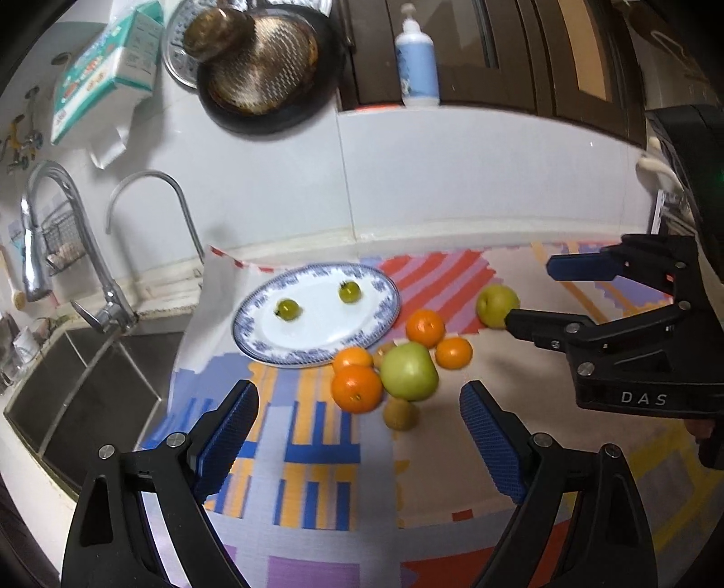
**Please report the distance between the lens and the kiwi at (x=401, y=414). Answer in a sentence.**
The range from the camera to the kiwi at (x=401, y=414) is 19.8cm.

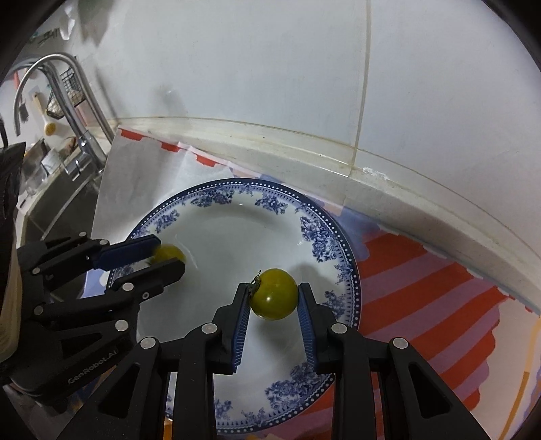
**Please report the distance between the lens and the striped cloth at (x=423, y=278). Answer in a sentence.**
The range from the camera to the striped cloth at (x=423, y=278) is 13.7cm.

